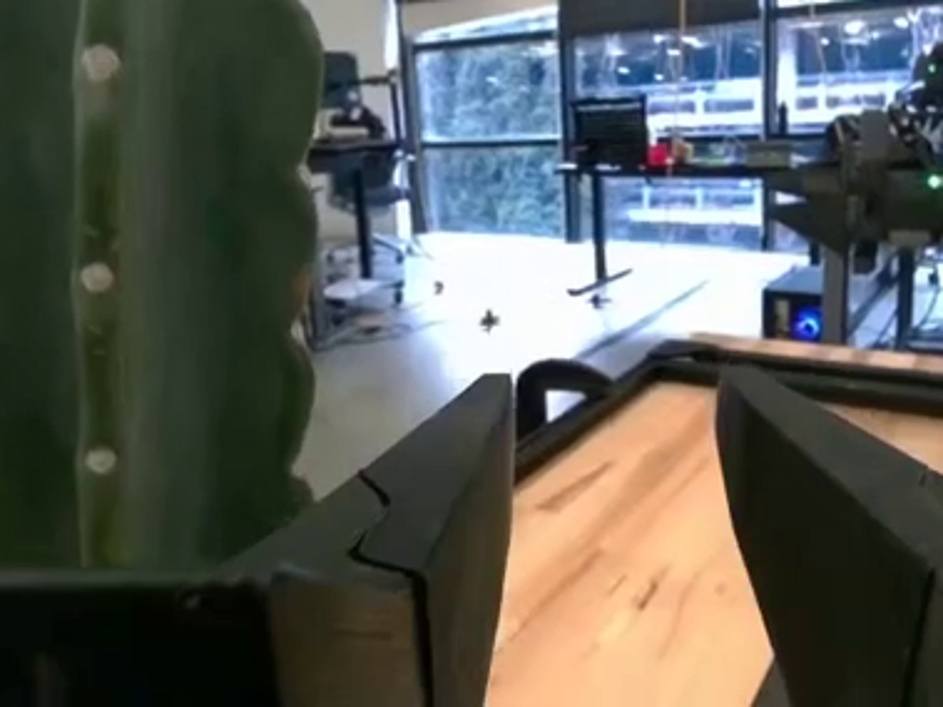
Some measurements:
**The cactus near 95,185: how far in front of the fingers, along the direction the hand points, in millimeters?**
about 20 millimetres

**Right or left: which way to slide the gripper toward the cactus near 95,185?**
left

